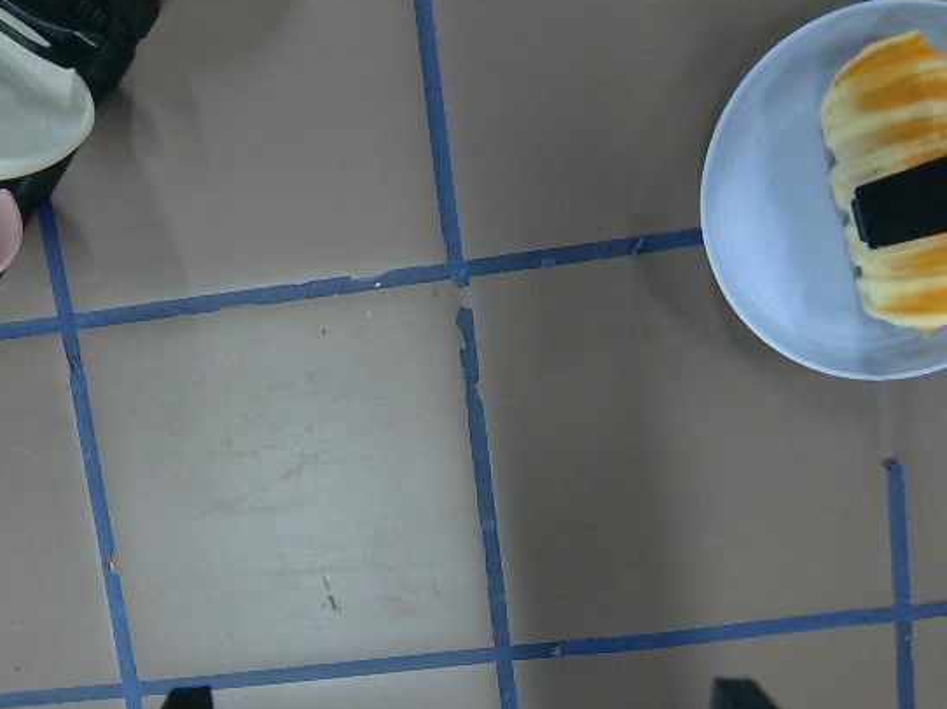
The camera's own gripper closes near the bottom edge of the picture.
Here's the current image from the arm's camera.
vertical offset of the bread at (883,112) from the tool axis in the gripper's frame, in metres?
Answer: up: 0.179 metres
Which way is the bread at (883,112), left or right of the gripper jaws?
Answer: right
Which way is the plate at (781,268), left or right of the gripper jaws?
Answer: right
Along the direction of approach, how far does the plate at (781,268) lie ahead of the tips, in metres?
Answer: 0.313 metres
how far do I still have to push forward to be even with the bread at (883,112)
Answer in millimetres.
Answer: 269 millimetres
